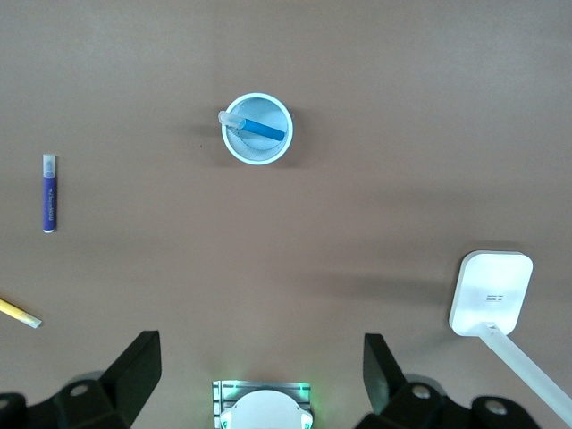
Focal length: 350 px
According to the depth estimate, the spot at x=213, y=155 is 54.5 centimetres from the camera.
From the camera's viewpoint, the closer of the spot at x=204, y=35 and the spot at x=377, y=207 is the spot at x=204, y=35.
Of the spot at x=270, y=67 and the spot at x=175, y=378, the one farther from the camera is the spot at x=175, y=378.
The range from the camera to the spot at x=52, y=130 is 53.2 centimetres.
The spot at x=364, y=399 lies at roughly 70.1 centimetres from the camera.
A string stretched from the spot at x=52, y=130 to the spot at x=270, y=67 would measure 35.2 centimetres.
